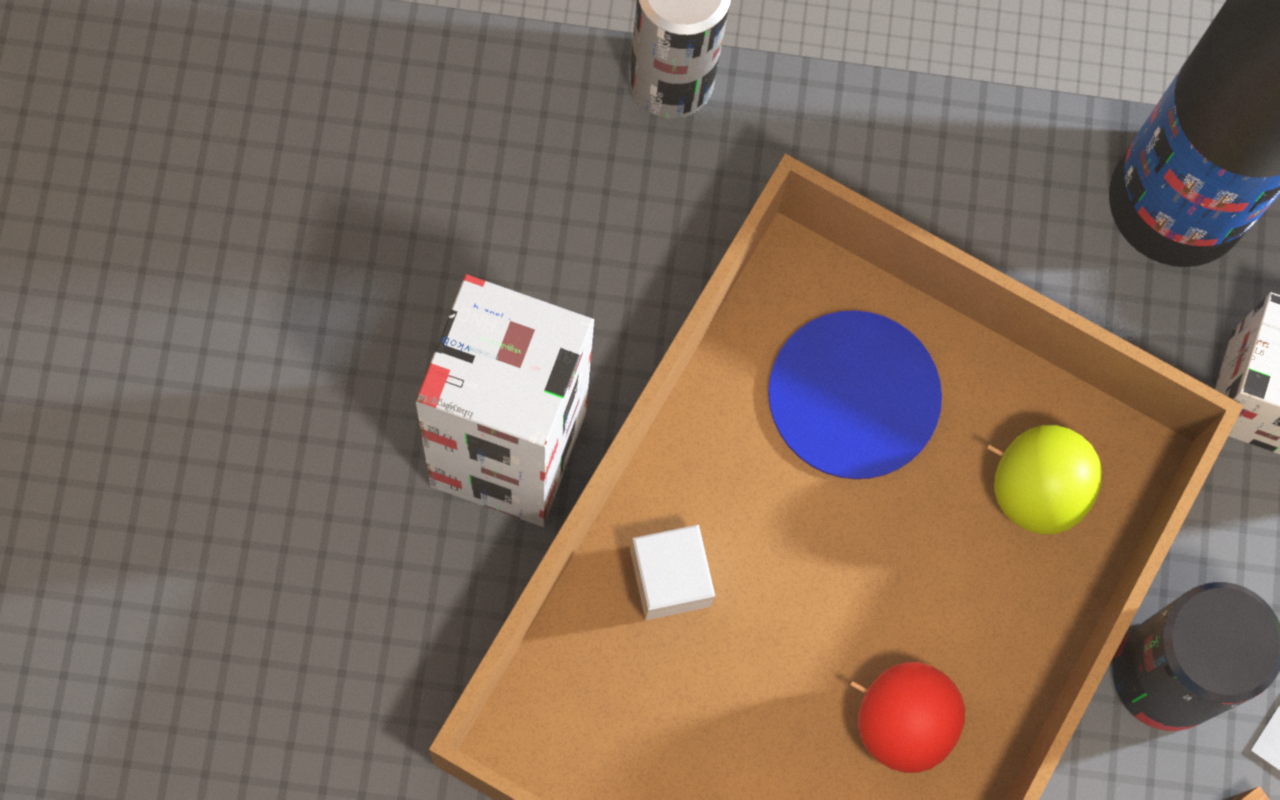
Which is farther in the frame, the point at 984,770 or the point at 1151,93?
the point at 1151,93

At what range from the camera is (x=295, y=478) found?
4.575 feet

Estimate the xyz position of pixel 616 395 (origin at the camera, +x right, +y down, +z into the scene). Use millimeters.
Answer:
(-14, -3, 1417)

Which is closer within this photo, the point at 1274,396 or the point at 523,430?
the point at 523,430

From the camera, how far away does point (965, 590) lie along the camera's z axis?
1.392 m

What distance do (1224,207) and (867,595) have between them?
303mm

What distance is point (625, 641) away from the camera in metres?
1.375

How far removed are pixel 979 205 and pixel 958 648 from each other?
10.88 inches

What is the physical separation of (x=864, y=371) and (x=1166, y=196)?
8.01 inches

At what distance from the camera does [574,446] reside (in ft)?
4.617

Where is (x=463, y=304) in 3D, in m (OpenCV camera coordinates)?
(-0.091, -0.049, 1.225)

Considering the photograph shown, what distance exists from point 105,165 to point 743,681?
496mm

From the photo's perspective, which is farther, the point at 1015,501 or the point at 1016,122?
the point at 1016,122

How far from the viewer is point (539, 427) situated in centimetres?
120.9

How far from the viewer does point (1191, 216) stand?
54.17 inches

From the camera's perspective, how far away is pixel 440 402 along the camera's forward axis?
3.972ft

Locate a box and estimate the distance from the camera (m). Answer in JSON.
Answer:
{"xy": [505, 399], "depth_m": 1.213}

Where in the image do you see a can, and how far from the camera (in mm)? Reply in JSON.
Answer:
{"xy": [1198, 657], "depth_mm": 1266}

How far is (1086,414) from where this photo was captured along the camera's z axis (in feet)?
4.671
